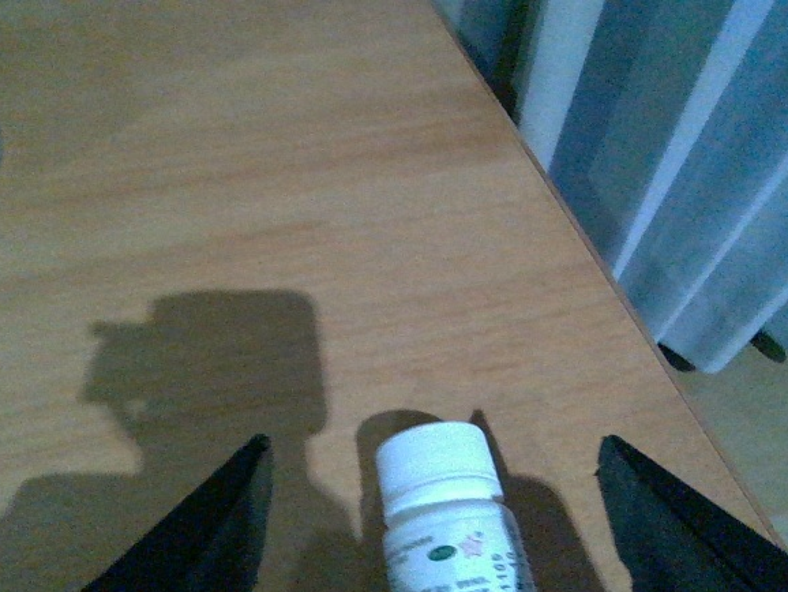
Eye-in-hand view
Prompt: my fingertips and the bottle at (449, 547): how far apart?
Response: It's 2.5 cm.

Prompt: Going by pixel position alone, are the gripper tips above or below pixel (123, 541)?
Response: In the image, the gripper tips are above pixel (123, 541).

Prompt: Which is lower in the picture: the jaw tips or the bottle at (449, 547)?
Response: The bottle at (449, 547) is lower in the picture.

